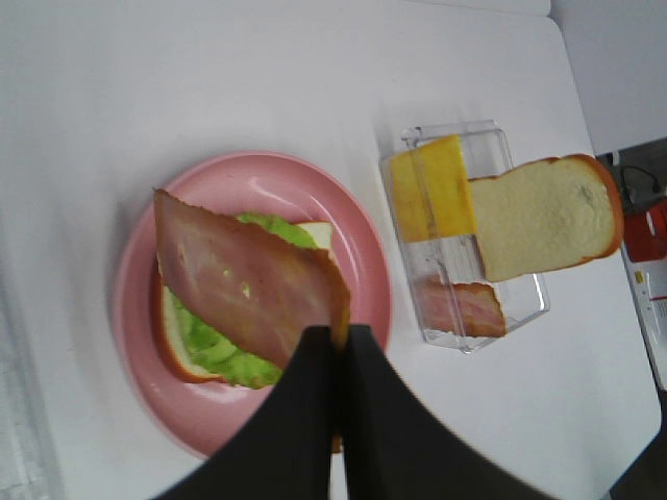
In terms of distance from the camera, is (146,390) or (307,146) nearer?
(146,390)

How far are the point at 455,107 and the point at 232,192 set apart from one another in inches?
11.61

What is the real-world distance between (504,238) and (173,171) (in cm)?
31.5

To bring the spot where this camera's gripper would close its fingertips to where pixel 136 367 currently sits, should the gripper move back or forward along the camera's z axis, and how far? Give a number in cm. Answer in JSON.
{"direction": "forward", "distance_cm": 17.8}

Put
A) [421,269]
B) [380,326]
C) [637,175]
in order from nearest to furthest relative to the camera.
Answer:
1. [380,326]
2. [421,269]
3. [637,175]

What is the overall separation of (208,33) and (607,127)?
564 mm

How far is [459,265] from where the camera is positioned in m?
0.51

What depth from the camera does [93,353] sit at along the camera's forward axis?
0.999ft

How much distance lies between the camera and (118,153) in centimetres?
33.2

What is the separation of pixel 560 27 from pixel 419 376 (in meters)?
0.55

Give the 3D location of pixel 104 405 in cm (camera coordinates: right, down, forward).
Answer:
(-13.3, 10.4, 30.3)

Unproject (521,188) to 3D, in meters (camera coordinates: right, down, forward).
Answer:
(0.176, -0.036, 0.479)

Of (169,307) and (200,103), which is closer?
(169,307)

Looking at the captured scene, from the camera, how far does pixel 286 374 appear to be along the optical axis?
0.09 meters

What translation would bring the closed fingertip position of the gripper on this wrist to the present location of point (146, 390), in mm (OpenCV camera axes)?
(-108, 63, 181)

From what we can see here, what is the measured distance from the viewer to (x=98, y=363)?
0.30 meters

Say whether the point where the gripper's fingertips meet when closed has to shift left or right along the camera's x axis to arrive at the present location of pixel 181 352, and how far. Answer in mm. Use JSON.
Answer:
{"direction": "left", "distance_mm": 90}

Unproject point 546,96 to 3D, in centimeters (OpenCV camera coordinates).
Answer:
(27.9, -17.0, 67.1)

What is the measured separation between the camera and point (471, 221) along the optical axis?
397 millimetres

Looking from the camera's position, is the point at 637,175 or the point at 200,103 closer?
the point at 200,103

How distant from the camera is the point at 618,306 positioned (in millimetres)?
694

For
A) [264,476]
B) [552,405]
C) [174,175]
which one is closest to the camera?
[264,476]

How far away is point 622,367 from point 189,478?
0.74m

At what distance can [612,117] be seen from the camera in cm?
69.7

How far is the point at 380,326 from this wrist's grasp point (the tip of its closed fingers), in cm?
28.8

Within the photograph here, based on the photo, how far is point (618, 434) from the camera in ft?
2.10

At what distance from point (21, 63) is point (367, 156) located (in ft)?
0.88
